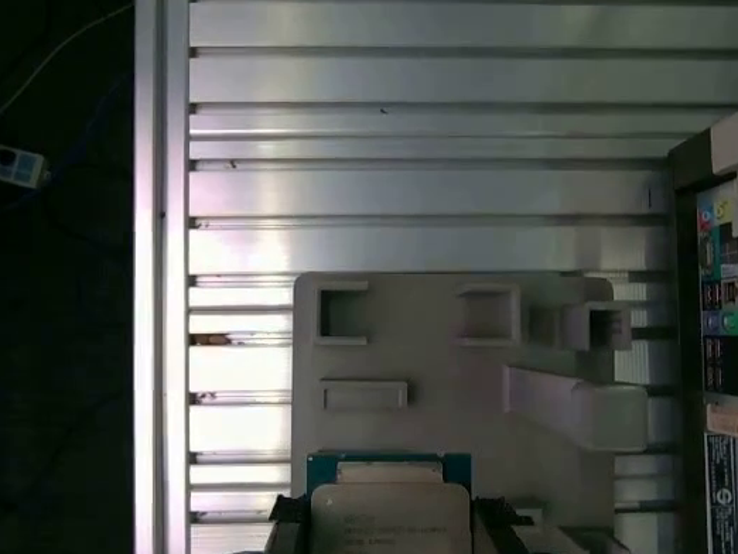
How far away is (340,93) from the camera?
39.3 cm

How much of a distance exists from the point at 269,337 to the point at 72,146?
3.444 feet

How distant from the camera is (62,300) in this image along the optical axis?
1.162m

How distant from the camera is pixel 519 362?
37.6 centimetres

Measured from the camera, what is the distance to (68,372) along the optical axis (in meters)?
1.149

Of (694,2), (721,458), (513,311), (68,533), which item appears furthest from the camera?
(68,533)

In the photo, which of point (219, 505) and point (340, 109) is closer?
point (219, 505)

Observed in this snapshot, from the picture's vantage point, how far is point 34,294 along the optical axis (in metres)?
1.159

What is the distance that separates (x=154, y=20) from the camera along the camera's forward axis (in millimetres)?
388

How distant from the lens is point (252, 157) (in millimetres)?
387

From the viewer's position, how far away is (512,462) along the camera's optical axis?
0.370 metres

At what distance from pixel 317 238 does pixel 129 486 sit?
100.4 cm

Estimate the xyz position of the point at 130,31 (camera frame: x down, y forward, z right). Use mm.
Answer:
(-541, 1242, -526)

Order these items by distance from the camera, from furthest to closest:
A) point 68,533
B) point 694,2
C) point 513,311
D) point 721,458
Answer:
point 68,533, point 694,2, point 721,458, point 513,311

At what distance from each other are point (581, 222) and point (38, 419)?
1172mm

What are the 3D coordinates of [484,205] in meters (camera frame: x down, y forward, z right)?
(-0.049, 0.390, 0.079)

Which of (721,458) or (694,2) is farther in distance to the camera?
(694,2)

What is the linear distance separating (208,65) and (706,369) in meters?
0.393

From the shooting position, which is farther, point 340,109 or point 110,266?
point 110,266

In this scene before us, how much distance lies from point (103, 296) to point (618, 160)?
1.073 m

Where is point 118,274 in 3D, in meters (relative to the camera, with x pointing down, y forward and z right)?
(-0.004, 1.175, -0.533)

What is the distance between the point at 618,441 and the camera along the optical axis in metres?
0.235

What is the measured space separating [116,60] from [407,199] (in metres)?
1.102
